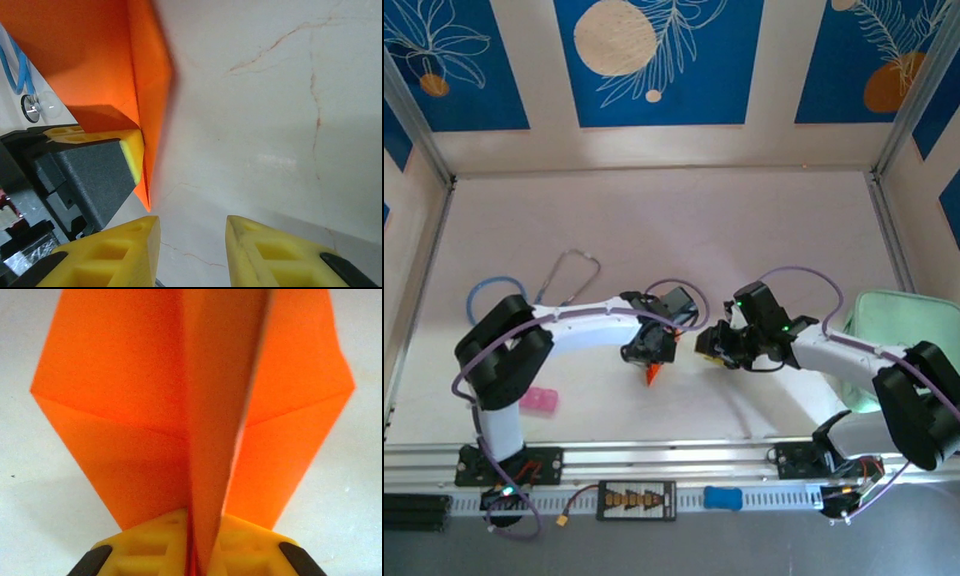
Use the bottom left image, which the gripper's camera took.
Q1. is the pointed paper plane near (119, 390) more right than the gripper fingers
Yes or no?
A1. no

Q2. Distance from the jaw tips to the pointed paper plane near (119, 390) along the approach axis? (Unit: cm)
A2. 1 cm in the pointing direction.

